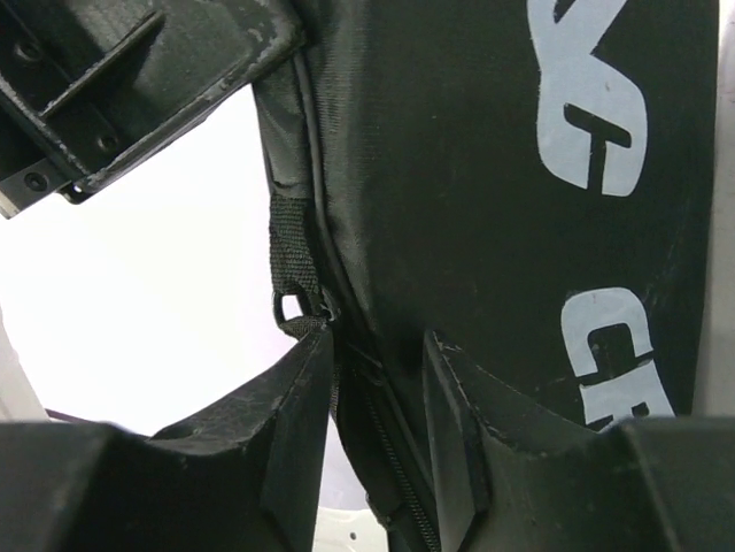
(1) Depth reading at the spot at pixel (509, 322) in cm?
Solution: 16.8 cm.
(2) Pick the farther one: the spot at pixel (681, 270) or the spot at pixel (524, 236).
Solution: The spot at pixel (681, 270).
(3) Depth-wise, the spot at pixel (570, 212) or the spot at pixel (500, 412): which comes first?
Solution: The spot at pixel (500, 412).
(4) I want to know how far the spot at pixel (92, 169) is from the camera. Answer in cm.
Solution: 15.5 cm.
